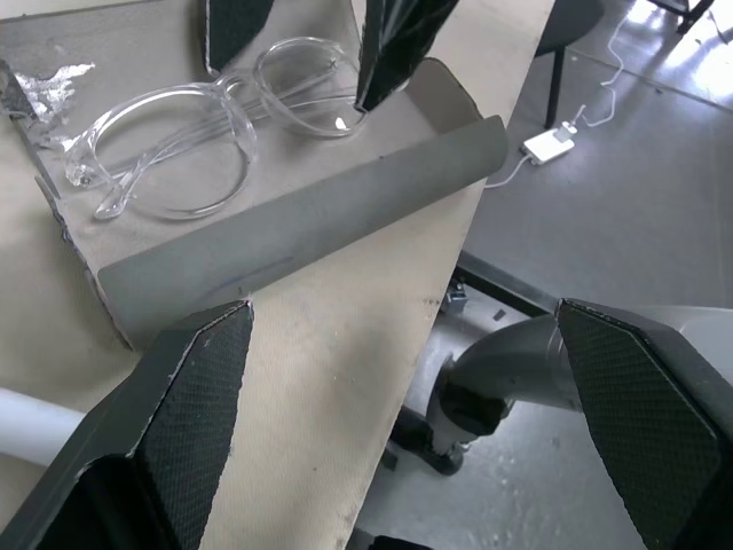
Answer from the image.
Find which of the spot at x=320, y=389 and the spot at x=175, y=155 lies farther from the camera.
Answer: spot at x=175, y=155
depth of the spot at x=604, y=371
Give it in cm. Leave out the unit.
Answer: 8.3
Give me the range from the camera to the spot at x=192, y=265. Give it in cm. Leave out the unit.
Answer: 11.8
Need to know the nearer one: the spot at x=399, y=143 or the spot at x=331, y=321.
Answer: spot at x=331, y=321
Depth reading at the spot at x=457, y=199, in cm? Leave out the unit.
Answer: 19.1
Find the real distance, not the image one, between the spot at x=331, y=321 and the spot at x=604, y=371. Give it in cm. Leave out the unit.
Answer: 8.7
